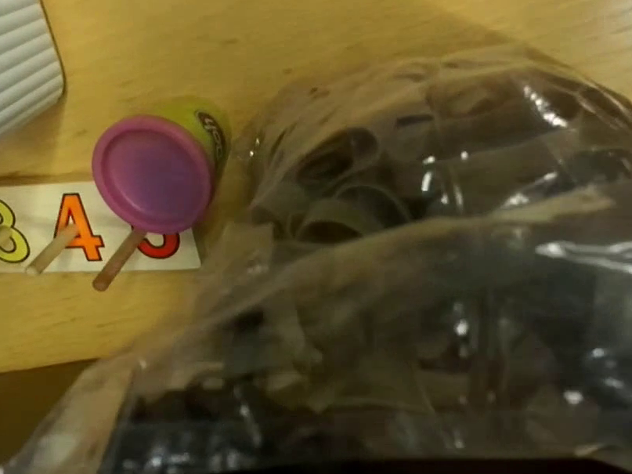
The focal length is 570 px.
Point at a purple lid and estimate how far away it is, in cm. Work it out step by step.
Pixel: (153, 173)
Opposite edges: (108, 129), (198, 220)
Size in pixels = √((198 − 108)² + (220 − 129)²) = 128 px
Physical size ≈ 5.1 cm
Depth = focal length × physical size ÷ size in pixels = 570 × 5.1 ÷ 128 = 22.7 cm
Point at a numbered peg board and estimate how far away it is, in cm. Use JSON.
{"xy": [34, 208], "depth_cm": 31.1}
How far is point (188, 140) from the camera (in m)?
0.229
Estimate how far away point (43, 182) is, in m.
0.307
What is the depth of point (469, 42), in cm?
24.1
